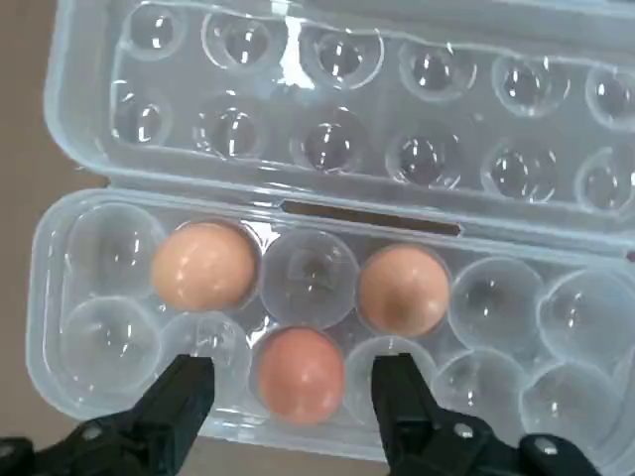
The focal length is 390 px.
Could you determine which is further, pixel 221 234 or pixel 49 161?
pixel 49 161

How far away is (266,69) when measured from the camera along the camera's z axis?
0.618 ft

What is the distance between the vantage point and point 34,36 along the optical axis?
0.636 ft

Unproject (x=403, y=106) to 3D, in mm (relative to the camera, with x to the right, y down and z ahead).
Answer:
(41, -67, 190)

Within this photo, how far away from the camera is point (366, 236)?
7.18 inches

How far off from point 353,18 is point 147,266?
16.1 cm

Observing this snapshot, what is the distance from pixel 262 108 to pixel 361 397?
15.5 centimetres

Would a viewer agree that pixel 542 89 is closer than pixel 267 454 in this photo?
Yes

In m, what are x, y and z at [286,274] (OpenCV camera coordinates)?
(-0.017, 0.016, 0.195)

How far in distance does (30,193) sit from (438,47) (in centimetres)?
22.6

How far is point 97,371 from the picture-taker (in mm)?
197

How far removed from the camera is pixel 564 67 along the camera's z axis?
0.621 ft

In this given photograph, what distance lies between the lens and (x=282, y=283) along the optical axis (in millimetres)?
195

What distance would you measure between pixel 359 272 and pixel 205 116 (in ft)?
0.354

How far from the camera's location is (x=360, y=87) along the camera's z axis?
0.189m

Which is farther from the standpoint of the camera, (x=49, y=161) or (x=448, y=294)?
(x=49, y=161)

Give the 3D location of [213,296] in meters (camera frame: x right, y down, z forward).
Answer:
(-0.048, 0.024, 0.171)

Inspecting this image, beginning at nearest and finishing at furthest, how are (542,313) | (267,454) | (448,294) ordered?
(448,294), (542,313), (267,454)

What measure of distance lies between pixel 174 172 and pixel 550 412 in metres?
0.232

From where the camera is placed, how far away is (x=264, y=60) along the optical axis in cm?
18.8

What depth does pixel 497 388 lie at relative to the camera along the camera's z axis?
0.656 feet

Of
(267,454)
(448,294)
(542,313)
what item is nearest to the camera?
(448,294)

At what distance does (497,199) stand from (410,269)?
0.061m
